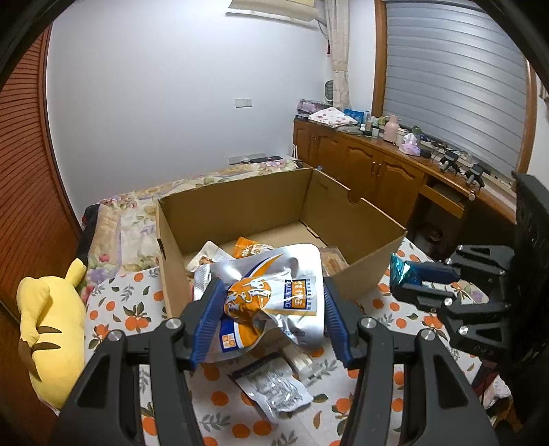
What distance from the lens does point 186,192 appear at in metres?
0.32

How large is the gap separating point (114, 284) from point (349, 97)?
235.2cm

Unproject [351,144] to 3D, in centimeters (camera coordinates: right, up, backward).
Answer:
(64.9, 68.2, -155.5)

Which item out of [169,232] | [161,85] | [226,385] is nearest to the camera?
[226,385]

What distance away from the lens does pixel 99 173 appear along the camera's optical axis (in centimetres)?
144.2

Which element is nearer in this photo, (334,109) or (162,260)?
(162,260)

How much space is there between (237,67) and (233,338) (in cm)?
215.0

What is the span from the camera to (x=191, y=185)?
122.0 cm

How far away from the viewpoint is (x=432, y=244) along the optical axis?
1.26m

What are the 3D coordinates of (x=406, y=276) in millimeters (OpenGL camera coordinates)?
(108, -39, -143)

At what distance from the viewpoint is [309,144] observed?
205.9 centimetres

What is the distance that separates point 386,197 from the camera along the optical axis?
1.40 m

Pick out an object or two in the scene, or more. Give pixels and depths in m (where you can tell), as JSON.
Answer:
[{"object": "clear packet", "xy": [274, 387]}, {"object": "silver-and-orange snack pouch", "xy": [267, 298], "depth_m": 0.107}, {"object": "open cardboard box", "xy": [357, 220], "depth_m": 0.335}]

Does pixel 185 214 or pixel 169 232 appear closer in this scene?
pixel 169 232

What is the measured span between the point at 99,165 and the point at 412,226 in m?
2.73

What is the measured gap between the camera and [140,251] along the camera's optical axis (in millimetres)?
732

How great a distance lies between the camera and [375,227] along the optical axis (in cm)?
30.4

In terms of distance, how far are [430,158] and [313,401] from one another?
5.713 feet
